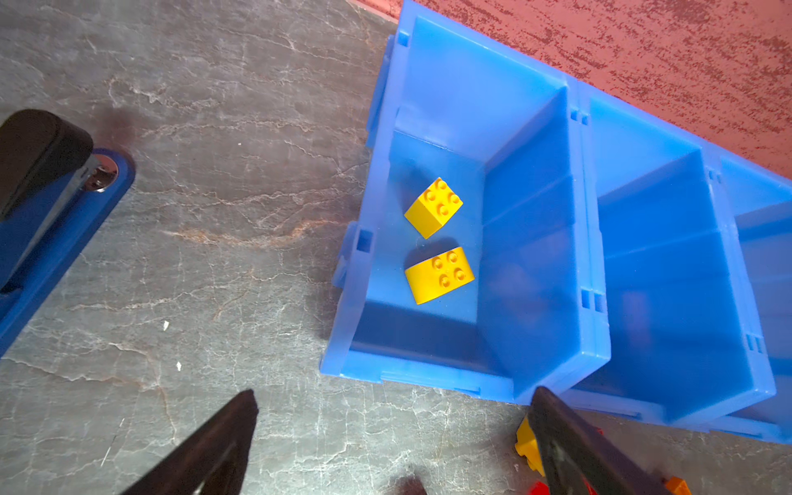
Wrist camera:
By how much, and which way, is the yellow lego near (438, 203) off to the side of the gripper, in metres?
right by 0.043 metres
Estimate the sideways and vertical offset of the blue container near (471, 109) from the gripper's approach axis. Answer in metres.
right by 0.076 metres, then up by 0.078 metres
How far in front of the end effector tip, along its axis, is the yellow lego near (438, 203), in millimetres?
171 millimetres
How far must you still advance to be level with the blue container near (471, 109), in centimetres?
21.8 centimetres
